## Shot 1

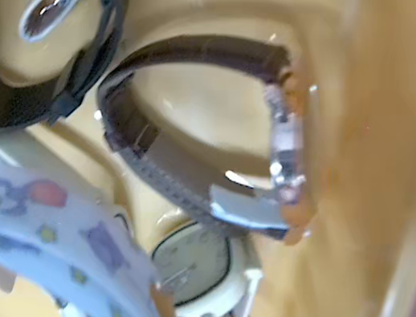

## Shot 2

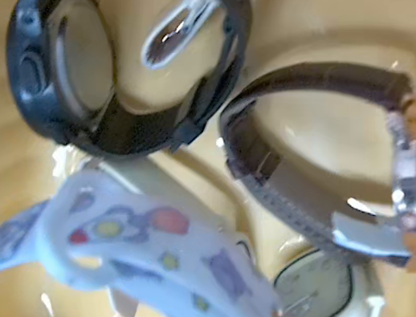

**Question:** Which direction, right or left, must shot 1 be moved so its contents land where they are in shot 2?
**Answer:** Right.

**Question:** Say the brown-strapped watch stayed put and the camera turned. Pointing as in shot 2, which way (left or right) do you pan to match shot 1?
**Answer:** Right.

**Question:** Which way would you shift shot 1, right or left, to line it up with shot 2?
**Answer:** Right.

